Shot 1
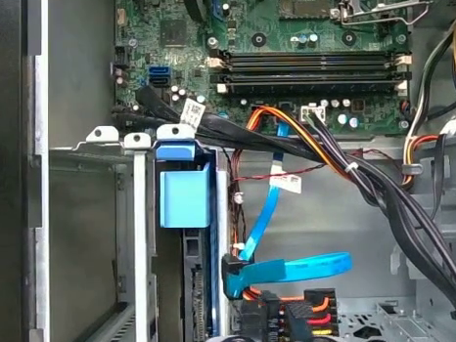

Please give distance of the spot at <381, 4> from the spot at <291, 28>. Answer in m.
0.073m

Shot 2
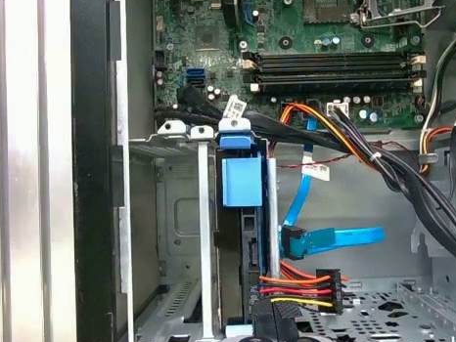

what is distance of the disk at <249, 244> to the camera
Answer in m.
0.214m

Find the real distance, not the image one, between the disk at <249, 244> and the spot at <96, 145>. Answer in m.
0.095m

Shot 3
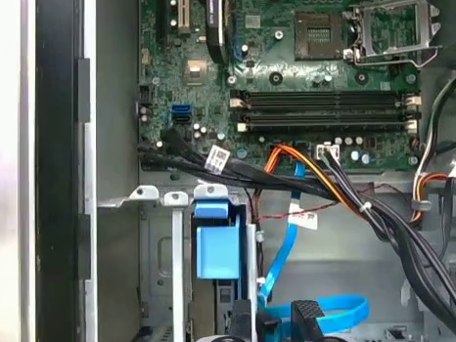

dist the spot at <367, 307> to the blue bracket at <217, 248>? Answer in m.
0.093m

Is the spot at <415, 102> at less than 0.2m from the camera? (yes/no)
no

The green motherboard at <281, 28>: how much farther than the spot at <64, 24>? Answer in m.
0.153m

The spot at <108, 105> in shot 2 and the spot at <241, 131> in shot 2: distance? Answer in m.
0.070m

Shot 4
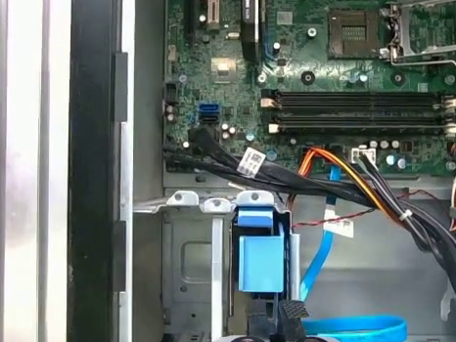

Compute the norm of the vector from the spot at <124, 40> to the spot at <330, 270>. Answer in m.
0.255m

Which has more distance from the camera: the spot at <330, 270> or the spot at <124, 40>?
the spot at <330, 270>

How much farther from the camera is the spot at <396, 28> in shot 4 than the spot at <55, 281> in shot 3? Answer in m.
0.126m

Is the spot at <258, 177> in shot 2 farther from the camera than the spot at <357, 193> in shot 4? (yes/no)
no

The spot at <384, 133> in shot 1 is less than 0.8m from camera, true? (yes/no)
yes

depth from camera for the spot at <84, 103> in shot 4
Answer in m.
0.173m

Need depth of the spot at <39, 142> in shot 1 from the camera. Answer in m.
0.175m

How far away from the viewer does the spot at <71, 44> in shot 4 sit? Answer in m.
0.174m

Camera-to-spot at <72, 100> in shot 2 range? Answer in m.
0.200m

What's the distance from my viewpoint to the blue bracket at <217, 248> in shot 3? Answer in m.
0.198m

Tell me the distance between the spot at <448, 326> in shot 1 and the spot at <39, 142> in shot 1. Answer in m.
0.283m

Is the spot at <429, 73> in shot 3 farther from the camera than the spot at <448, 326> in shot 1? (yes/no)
yes

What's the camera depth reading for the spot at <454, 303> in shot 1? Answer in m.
0.201m

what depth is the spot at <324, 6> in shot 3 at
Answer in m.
0.337m

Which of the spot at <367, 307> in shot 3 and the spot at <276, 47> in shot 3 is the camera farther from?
the spot at <276, 47> in shot 3

